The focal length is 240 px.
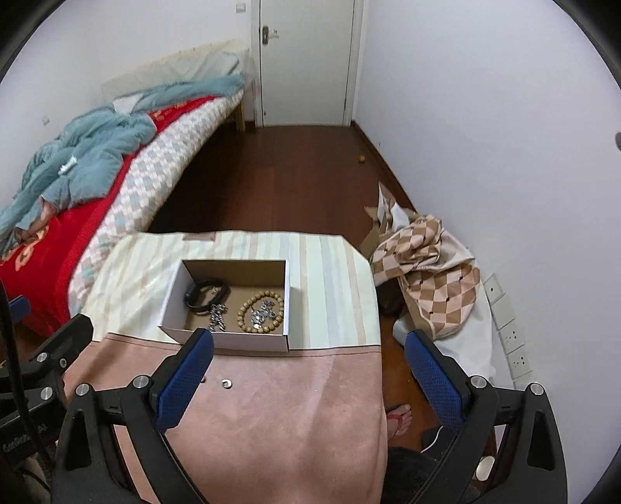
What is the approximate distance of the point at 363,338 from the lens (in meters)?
0.351

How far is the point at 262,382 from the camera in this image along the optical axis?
30.4 cm

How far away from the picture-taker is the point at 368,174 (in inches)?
59.01

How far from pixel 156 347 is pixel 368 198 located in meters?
1.280

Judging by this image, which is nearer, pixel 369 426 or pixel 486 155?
pixel 369 426

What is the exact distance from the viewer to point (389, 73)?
1.118 meters

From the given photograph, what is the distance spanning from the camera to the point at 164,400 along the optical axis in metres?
0.059

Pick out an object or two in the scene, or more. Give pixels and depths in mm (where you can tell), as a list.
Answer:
- wooden bead bracelet [260, 313]
- silver chain [217, 317]
- black band [205, 294]
- open white cardboard box [172, 294]: 314 mm

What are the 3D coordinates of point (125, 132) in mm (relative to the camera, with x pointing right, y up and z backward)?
(-713, 509, -619)

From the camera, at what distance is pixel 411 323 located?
2.358ft

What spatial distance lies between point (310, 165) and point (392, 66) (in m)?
0.904

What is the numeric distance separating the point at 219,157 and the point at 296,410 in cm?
178.8

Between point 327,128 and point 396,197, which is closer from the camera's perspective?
point 396,197

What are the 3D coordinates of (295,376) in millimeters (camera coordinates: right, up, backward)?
(-19, -161, -313)

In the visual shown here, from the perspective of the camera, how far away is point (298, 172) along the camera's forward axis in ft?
4.803

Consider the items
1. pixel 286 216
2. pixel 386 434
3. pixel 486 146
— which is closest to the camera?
pixel 386 434

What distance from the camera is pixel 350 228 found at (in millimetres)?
1163

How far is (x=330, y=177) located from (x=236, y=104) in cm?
88.6
